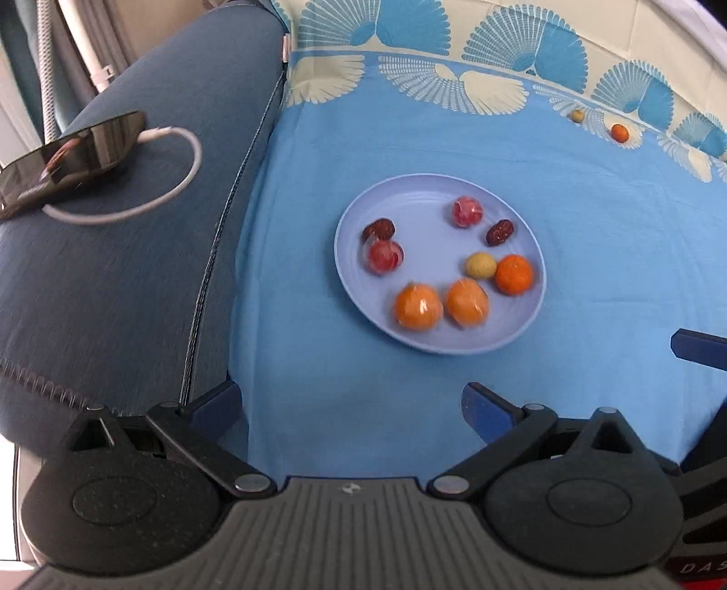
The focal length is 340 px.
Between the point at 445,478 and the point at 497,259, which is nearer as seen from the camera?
the point at 445,478

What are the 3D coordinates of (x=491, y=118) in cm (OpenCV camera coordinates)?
(21.4, -28.8, 44.0)

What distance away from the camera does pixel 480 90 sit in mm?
477

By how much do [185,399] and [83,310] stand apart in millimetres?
90

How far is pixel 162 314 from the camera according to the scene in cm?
19.9

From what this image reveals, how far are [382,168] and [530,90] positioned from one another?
1.310ft

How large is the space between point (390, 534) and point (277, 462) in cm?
20.8

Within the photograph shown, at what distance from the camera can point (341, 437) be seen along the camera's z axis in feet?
0.788

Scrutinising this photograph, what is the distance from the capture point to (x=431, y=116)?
1.438ft

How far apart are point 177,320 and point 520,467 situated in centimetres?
22.2

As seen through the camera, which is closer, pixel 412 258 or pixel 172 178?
pixel 172 178

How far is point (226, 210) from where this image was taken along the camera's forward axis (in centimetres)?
29.8

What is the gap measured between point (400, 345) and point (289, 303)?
0.334 feet

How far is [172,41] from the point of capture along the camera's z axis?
29.5 centimetres

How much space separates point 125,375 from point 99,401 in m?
0.024

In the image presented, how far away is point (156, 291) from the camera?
0.639 ft

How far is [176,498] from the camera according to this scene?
0.049 metres

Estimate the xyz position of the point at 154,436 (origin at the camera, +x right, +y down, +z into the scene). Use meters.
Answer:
(-0.058, 0.039, 0.080)

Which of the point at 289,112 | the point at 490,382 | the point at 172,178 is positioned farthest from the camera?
the point at 289,112

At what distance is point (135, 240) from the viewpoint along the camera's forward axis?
0.179 m

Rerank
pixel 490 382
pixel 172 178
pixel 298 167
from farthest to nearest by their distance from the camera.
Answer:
pixel 298 167 > pixel 490 382 > pixel 172 178

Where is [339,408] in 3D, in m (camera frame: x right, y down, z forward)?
(-0.011, 0.081, 0.250)
